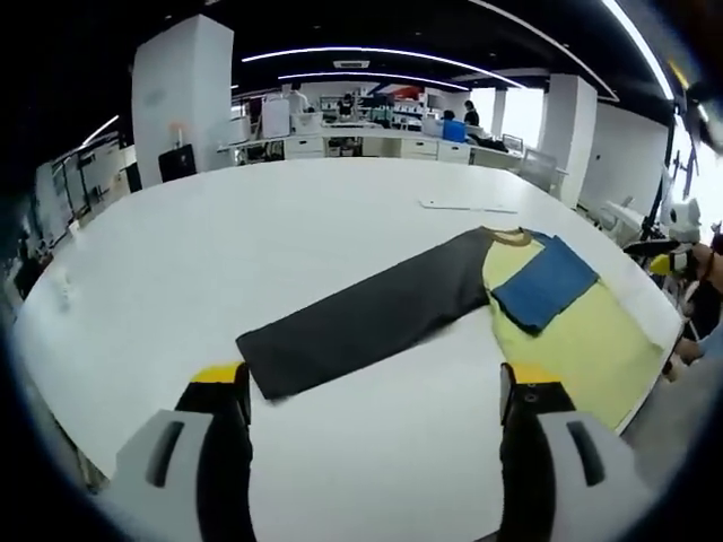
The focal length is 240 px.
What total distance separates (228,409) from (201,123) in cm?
268.4

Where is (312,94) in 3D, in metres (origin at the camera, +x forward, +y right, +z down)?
(5.370, -1.707, -4.926)

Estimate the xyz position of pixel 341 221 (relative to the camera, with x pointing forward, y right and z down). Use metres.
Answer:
(0.457, -0.059, -0.087)

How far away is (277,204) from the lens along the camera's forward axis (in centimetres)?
52.6

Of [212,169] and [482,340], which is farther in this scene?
[212,169]

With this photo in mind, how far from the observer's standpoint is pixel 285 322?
251 millimetres

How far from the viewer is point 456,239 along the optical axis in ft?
1.344

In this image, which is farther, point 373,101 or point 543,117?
point 373,101

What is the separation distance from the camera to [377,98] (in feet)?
15.893

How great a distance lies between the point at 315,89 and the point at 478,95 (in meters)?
4.755

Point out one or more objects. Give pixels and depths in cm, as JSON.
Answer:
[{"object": "dark grey sleeve", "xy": [362, 322], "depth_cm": 25.9}, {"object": "white table", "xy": [281, 248], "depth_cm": 37.2}]

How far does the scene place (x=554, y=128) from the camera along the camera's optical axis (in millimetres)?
2901

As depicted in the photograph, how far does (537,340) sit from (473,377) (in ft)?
0.358

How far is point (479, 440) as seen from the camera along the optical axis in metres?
0.148

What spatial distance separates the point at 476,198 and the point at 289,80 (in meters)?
7.142

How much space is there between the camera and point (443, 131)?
239.2cm

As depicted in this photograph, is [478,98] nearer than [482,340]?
No

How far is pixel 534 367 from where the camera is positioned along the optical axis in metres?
0.089
